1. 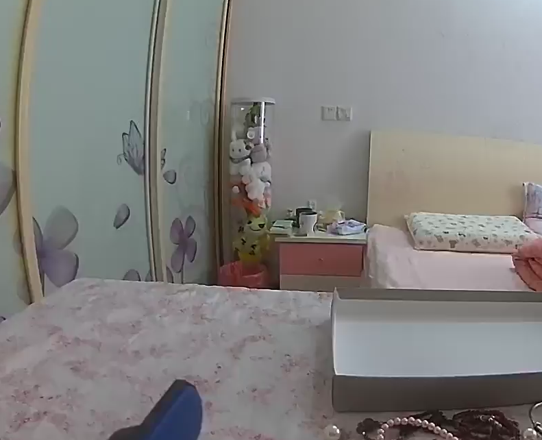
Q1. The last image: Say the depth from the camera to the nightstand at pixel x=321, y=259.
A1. about 2.16 metres

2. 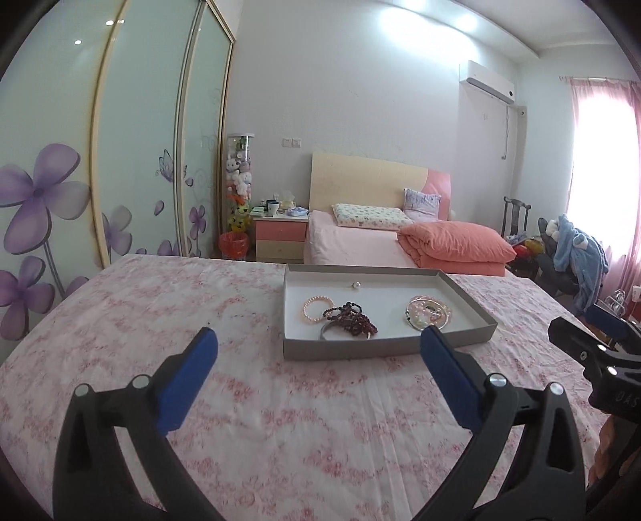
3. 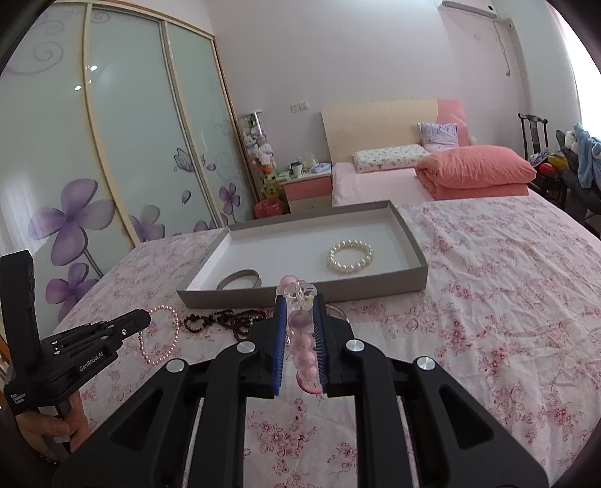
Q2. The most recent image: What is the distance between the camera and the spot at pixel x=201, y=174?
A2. about 1.58 metres

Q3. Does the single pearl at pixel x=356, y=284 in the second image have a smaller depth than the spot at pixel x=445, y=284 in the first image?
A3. yes

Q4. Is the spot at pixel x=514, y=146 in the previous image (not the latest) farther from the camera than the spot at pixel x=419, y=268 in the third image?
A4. yes

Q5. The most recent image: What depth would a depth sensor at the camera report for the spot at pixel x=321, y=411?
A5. about 0.15 metres

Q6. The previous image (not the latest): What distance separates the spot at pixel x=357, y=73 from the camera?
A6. about 1.87 metres

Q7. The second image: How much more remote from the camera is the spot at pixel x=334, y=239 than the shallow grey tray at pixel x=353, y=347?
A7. about 1.37 metres

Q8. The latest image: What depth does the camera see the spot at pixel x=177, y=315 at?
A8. about 0.30 metres

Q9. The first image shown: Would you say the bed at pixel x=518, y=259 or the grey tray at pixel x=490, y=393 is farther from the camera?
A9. the bed

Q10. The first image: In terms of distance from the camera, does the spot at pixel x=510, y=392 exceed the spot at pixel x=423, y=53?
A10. no

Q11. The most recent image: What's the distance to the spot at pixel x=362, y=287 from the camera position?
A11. about 0.24 metres

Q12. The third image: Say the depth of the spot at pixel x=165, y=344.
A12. about 0.25 metres

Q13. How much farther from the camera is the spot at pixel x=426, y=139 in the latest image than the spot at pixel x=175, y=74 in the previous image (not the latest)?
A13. 0.80 metres

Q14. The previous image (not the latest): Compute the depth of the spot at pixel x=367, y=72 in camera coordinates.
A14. about 1.87 metres

